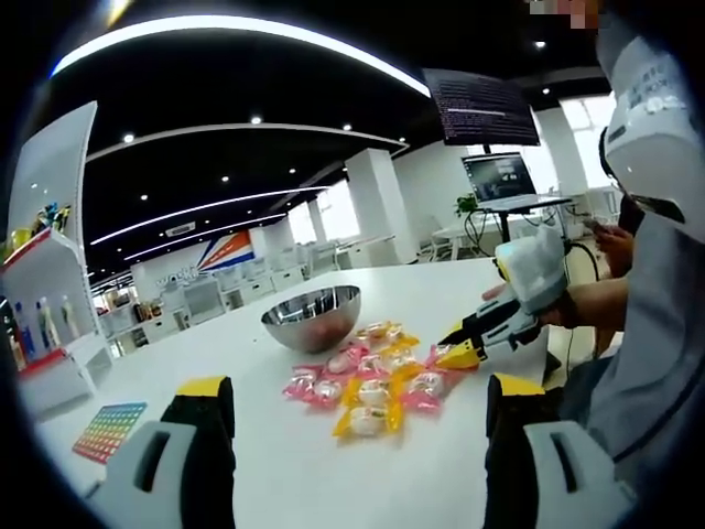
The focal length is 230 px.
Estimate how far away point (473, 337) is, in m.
0.246
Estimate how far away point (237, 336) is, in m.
0.609
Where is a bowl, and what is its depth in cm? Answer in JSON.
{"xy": [312, 322], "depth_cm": 35.0}
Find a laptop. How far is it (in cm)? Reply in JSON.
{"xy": [500, 179], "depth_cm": 84.8}
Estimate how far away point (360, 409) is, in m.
0.215
